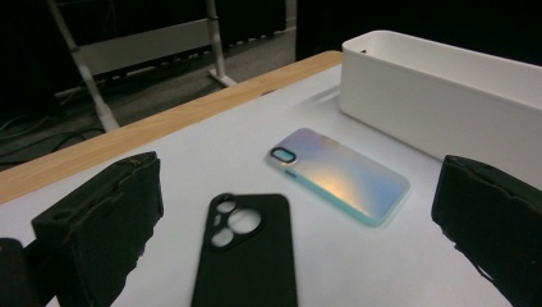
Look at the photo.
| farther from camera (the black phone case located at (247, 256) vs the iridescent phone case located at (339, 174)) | The iridescent phone case |
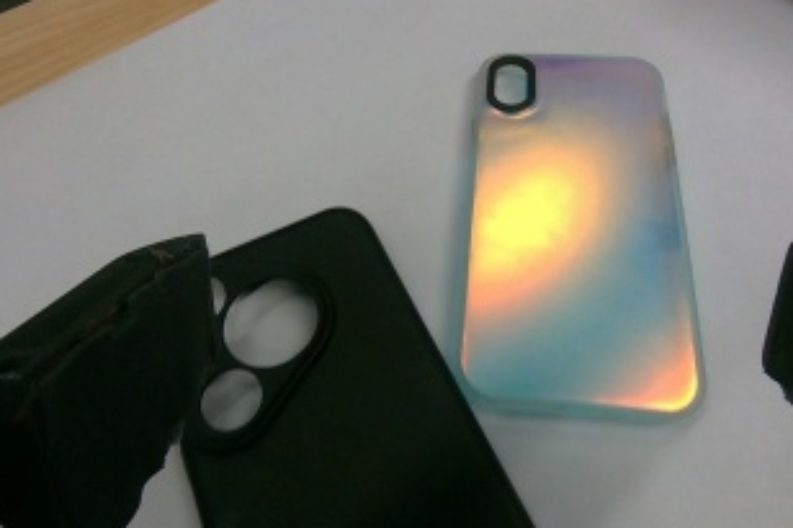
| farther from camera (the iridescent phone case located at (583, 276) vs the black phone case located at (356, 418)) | The iridescent phone case |
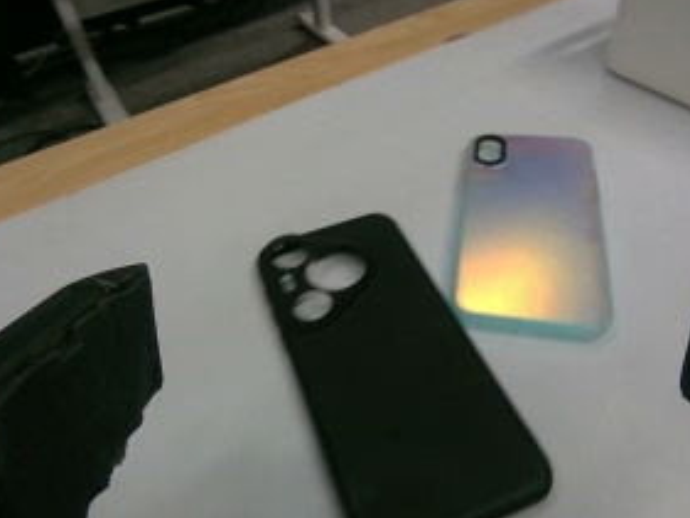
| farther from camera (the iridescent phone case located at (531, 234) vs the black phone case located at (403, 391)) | The iridescent phone case |
